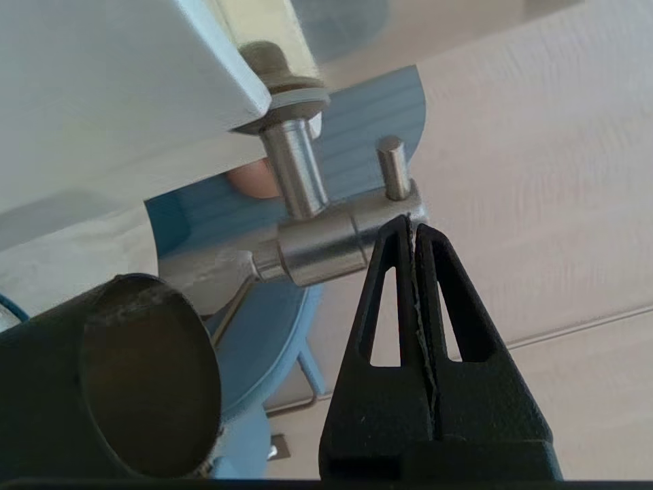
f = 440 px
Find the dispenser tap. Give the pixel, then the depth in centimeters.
(334, 242), 15.0 cm
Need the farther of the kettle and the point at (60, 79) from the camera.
I can't tell, because I don't see any kettle.
